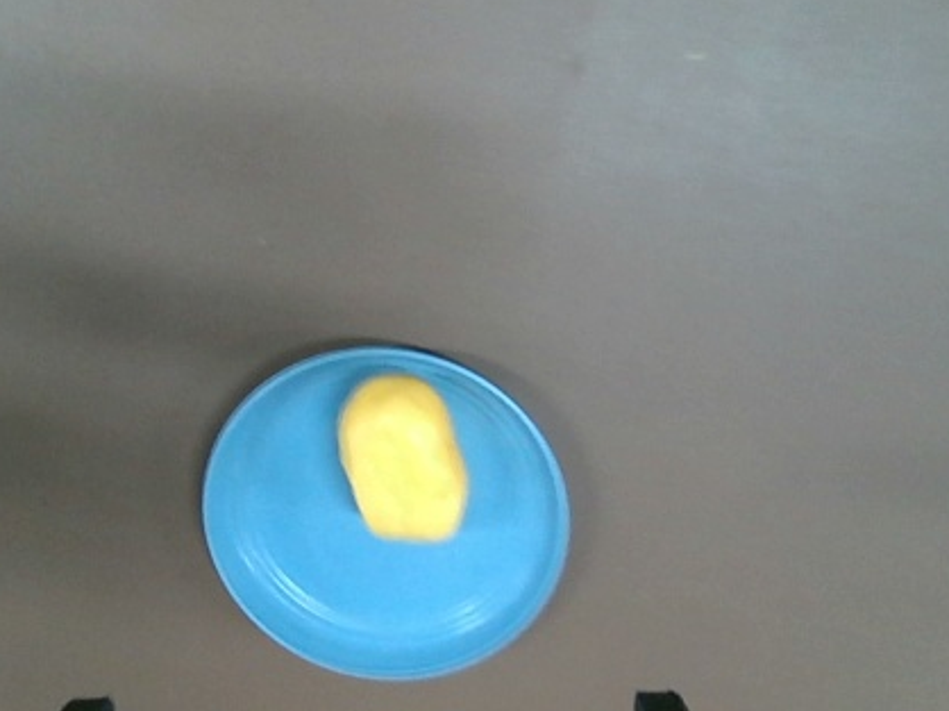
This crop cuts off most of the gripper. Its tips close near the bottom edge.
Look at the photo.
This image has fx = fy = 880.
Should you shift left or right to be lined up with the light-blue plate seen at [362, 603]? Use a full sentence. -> Horizontally, the light-blue plate seen at [362, 603] is offset from the gripper to the left.
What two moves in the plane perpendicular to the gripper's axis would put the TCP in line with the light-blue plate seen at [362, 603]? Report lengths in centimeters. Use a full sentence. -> The alignment correction needed for the light-blue plate seen at [362, 603] in gripper coordinates is 2.8cm to the left and 10.4cm down.
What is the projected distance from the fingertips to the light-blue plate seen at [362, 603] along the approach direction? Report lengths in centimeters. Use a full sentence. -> Along where the gripper points, the separation between its tips and the light-blue plate seen at [362, 603] is 33.9cm.
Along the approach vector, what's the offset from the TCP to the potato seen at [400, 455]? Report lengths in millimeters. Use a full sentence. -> To be level with the potato seen at [400, 455], the gripper must still advance 266mm.
